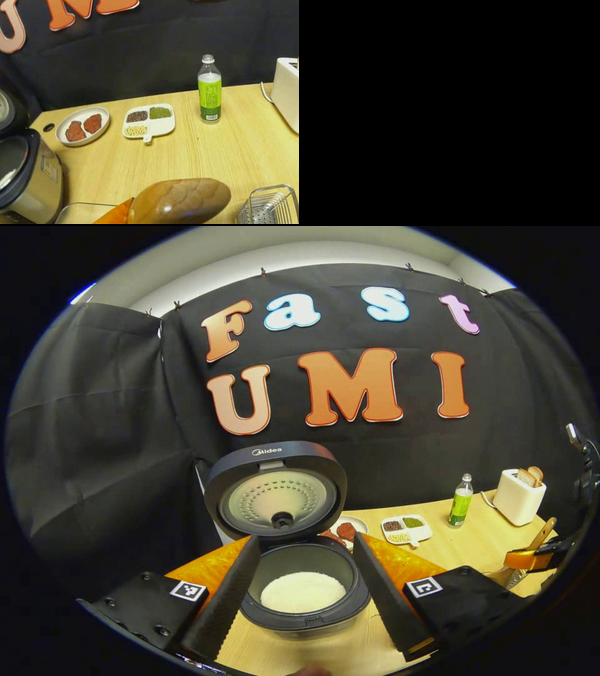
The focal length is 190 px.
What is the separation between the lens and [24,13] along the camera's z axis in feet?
1.703

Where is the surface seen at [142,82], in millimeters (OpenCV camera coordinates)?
(-30, -135, 735)

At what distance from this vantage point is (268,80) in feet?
2.193

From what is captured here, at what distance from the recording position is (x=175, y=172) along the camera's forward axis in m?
0.389

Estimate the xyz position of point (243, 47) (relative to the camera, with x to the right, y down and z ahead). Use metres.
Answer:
(0.359, -0.281, 0.599)

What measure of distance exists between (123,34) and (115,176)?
537mm

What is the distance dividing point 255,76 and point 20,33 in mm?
1019

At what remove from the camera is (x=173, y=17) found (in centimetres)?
55.9

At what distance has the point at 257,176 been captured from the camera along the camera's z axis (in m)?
0.323

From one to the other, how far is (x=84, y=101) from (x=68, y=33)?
1.175 ft

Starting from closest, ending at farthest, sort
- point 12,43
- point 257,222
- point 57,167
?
point 257,222 < point 57,167 < point 12,43

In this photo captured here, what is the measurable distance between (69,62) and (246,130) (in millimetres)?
695

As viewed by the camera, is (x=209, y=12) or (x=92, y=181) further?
(x=209, y=12)

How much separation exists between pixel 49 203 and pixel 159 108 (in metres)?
0.463

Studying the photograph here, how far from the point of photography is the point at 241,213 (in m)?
0.236

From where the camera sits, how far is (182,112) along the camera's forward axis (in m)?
0.592

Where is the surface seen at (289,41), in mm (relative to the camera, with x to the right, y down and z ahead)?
(574, -331, 537)

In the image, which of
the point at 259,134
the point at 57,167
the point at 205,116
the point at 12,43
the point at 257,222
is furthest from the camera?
the point at 12,43

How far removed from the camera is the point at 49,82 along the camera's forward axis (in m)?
0.742

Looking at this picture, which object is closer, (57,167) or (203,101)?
(57,167)

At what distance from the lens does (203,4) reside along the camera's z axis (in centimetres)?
51.6

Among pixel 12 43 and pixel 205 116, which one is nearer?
pixel 205 116

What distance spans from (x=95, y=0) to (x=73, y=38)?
0.623 feet
